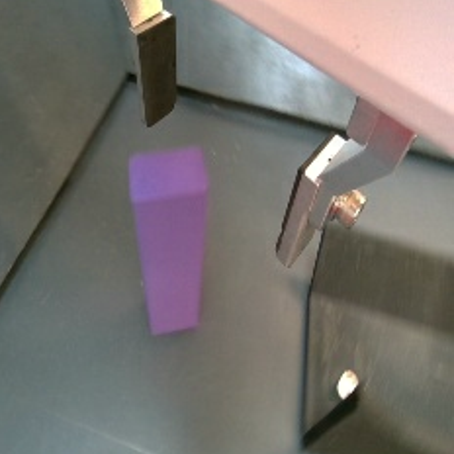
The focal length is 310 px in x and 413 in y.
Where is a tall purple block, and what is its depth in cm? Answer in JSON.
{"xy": [169, 190], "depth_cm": 12.9}
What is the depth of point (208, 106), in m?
0.323
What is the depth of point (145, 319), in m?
0.209
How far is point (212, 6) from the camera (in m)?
0.310
